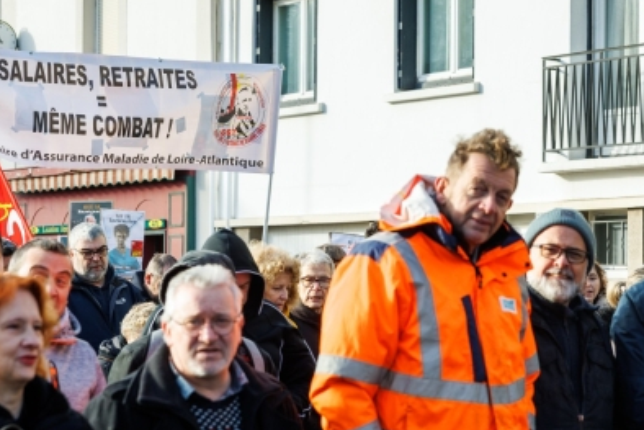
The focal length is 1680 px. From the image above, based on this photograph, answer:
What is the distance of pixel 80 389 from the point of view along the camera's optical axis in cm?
628

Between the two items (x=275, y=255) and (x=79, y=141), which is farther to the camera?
(x=79, y=141)

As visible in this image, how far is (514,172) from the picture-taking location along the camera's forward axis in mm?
5590

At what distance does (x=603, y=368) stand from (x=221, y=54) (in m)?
13.8

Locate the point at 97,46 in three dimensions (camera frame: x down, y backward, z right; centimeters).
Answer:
(-224, -2237, -300)

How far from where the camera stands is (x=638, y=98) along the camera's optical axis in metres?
15.2

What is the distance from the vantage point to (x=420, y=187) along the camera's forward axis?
559 centimetres

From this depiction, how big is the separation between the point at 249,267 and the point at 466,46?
10.3 m

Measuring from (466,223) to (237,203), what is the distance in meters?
14.4

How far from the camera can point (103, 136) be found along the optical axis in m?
12.8

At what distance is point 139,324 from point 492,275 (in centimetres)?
239

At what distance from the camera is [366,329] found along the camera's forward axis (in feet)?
17.3

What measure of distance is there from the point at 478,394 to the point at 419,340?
25 centimetres

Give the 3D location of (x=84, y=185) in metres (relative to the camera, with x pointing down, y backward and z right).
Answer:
(-0.38, -21.76, -3.08)

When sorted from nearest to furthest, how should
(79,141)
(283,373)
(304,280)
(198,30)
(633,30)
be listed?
(283,373) < (304,280) < (79,141) < (633,30) < (198,30)

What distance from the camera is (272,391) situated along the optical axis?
5284 millimetres

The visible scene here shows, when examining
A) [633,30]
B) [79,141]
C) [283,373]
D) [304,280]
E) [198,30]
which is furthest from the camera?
[198,30]

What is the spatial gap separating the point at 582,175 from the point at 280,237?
4.71 m

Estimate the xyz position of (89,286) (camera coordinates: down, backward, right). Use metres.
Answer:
(0.39, -9.18, -1.27)

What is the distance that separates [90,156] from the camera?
499 inches

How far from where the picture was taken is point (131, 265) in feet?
49.6

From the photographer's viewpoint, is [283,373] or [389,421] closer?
[389,421]

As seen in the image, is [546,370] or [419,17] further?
[419,17]
